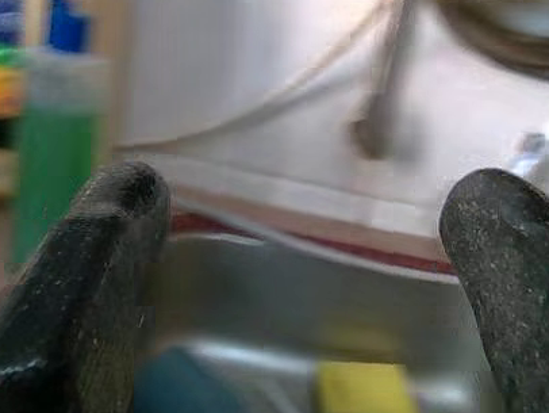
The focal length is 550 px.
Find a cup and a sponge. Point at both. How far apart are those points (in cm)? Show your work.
Cup: pixel (183, 412), depth ≈ 45.0 cm
Sponge: pixel (364, 394), depth ≈ 55.4 cm
Offset in the image plane ≈ 17.3 cm
Depth offset = 55.4 − 45.0 = 10.4 cm
Straight-line distance = √(offset in the image plane² + depth offset²) = √(17.3² + 10.4²) = 20.2 cm
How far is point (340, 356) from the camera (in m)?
0.599
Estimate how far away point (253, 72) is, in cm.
61.5
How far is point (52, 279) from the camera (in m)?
0.065
